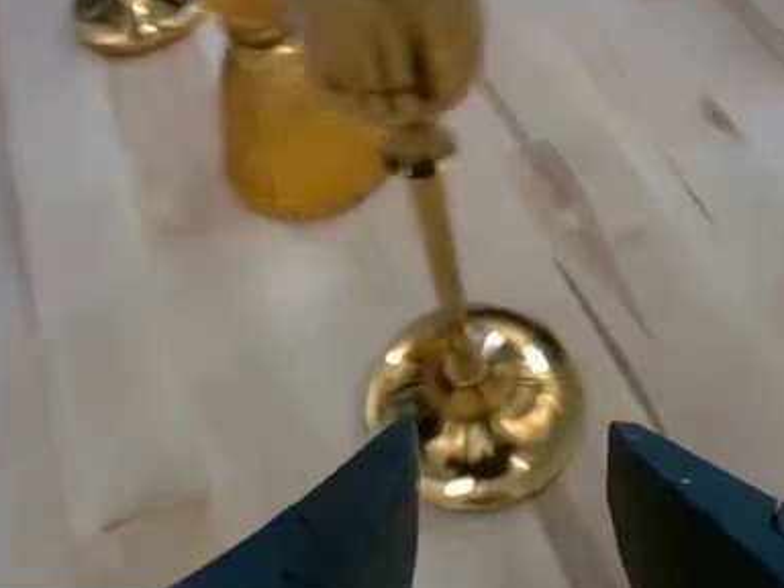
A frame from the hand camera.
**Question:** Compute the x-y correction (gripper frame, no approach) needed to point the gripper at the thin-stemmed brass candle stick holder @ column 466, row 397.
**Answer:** left 10 mm / down 31 mm

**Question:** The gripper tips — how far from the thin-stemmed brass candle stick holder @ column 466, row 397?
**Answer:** ~97 mm

